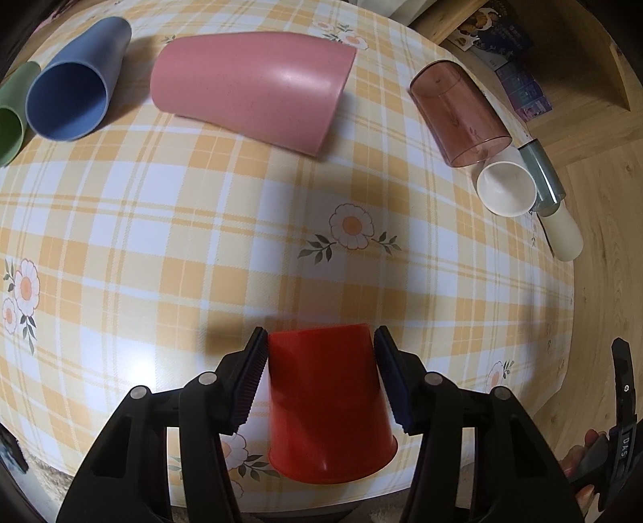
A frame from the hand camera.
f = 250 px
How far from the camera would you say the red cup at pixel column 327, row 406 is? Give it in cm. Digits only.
8.2

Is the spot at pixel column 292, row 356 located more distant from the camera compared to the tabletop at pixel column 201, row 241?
No

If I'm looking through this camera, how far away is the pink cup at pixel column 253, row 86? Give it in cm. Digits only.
8.8

